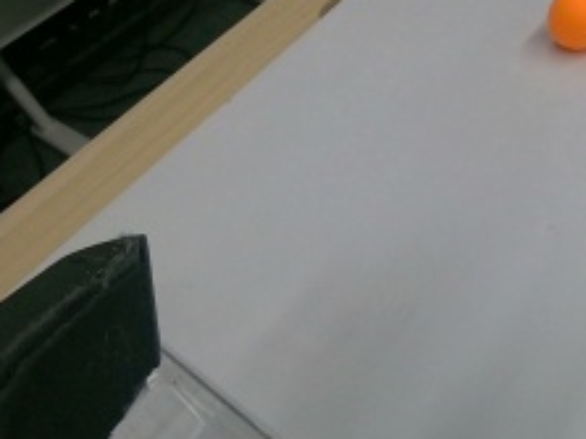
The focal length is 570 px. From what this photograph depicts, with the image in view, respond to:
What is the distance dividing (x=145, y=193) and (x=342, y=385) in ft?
0.649

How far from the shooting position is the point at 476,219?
30.2cm

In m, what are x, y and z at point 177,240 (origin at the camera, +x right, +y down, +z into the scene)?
(-0.068, 0.013, 0.359)

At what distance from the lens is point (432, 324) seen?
272 mm

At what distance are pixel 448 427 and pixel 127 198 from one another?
257mm

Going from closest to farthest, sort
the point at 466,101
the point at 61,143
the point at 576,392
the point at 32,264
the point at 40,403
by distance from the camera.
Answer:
the point at 40,403 < the point at 576,392 < the point at 466,101 < the point at 32,264 < the point at 61,143

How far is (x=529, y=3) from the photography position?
1.346 ft

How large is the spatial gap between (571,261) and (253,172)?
204mm

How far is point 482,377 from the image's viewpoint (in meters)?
0.248

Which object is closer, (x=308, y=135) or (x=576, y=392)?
(x=576, y=392)

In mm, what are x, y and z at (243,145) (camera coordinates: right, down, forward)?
(-32, -50, 397)

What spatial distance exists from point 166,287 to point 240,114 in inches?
5.64

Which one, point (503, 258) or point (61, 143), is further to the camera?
point (61, 143)

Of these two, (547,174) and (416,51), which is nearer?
(547,174)

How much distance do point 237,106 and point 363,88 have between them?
93 mm

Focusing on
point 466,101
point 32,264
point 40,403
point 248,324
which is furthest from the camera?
point 32,264

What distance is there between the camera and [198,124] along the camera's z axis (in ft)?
1.395

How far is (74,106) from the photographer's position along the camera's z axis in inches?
68.72

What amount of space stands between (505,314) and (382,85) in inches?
7.78

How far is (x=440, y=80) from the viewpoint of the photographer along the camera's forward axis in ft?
1.260

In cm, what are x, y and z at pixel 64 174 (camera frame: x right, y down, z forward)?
(-17.0, -3.4, 46.3)

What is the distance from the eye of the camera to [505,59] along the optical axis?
0.378m

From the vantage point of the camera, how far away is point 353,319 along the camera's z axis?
0.944 feet
